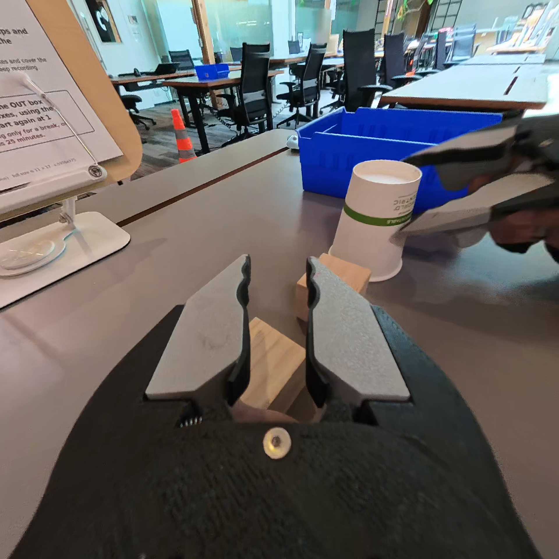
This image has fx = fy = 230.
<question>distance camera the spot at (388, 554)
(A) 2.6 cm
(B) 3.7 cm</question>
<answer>B</answer>
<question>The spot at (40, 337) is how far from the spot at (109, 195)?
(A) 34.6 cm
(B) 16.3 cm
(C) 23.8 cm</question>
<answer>A</answer>
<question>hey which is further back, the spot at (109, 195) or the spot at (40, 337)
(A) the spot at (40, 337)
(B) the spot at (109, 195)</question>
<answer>B</answer>
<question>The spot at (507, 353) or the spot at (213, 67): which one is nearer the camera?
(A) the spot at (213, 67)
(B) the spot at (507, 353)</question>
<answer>B</answer>
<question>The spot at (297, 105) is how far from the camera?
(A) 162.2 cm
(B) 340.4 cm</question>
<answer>B</answer>
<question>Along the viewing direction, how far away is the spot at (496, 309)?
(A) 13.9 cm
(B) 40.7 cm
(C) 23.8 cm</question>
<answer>C</answer>
